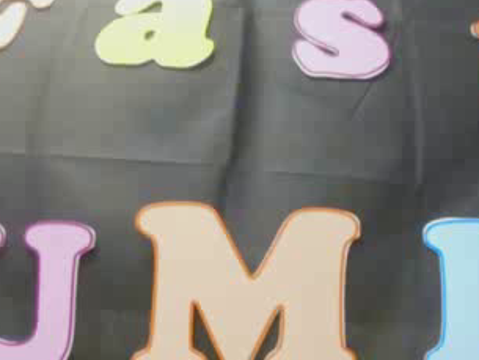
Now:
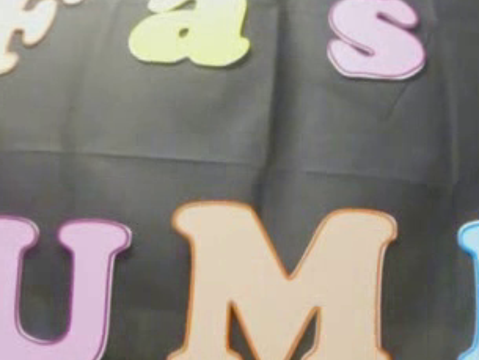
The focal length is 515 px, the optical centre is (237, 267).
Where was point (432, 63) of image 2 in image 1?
[398, 62]
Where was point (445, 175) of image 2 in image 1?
[410, 173]
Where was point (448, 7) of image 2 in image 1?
[415, 6]
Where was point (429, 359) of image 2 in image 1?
[395, 357]
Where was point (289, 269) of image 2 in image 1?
[252, 268]
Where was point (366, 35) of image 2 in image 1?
[332, 35]
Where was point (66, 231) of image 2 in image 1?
[32, 233]
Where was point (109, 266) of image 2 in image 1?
[74, 267]
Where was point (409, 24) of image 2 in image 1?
[374, 24]
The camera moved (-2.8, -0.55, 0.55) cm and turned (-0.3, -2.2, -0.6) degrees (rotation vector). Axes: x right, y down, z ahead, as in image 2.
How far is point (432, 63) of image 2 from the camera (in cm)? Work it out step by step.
Same point in image 1: (398, 62)
Lens distortion: too large to triangulate
Depth by eye ≈ 93.1 cm
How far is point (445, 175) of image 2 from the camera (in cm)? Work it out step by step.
Same point in image 1: (410, 173)
Lens distortion: too large to triangulate
Depth by eye ≈ 87.3 cm
